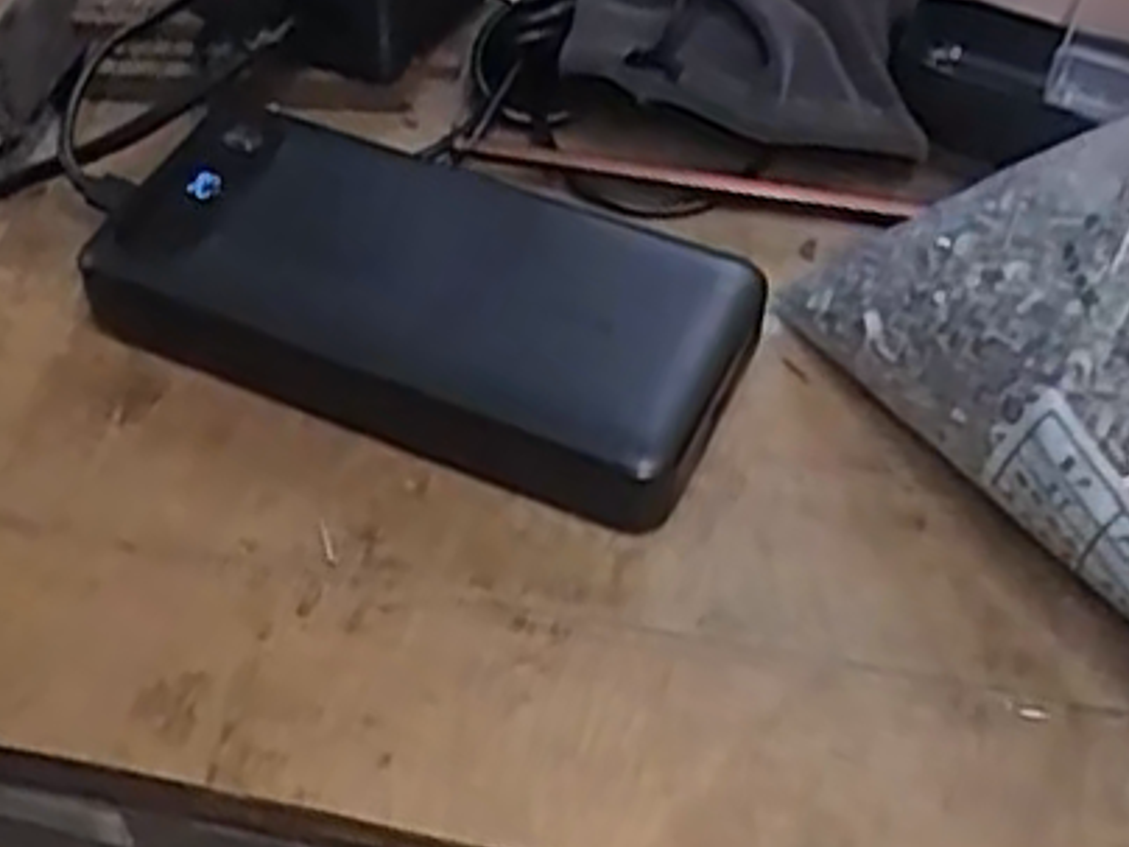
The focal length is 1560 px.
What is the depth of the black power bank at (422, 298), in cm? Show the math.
Endpoints: (96, 229), (713, 433)
Physical size ≈ 15.8 cm
Size in the image = √((713 - 96)² + (433 - 229)²) = 650 px
Distance = focal length · physical size / size in the image = 1560 · 15.8 / 650 = 37.9 cm
